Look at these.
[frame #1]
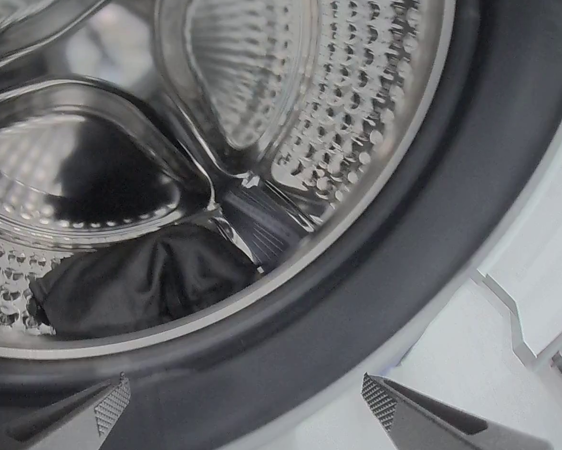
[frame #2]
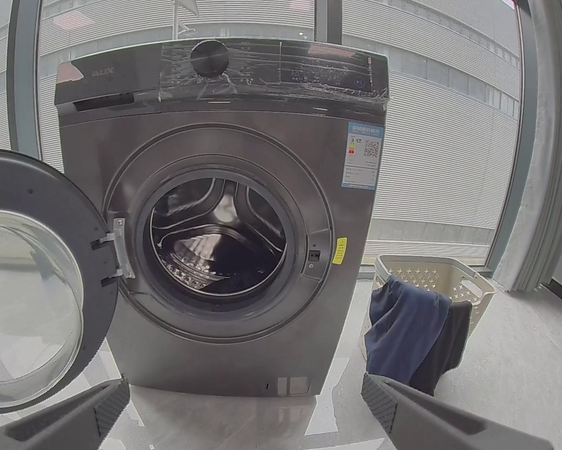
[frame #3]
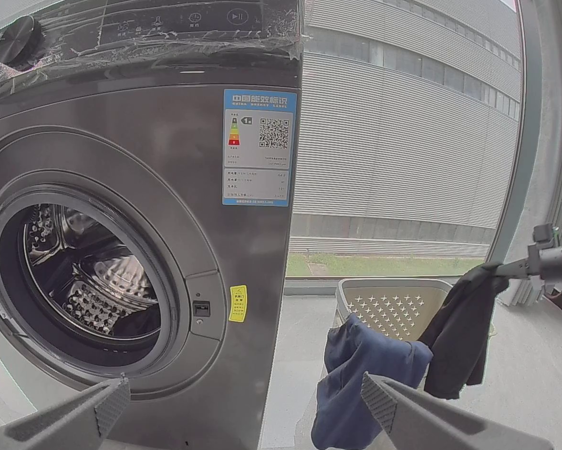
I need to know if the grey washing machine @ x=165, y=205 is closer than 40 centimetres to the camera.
yes
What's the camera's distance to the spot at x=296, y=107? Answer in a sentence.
That's 22.4 centimetres.
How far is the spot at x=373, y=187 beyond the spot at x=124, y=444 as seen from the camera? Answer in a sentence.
I'd say 73.9 centimetres.
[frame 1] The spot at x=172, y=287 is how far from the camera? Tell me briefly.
Roughly 18.1 centimetres.
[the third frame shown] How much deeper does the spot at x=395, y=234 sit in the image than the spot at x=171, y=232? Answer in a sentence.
It's 97.9 centimetres farther away.
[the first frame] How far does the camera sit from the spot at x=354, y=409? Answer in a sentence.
It's roughly 46.4 centimetres from the lens.
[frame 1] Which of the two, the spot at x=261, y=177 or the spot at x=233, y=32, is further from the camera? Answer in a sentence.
I'd go with the spot at x=261, y=177.
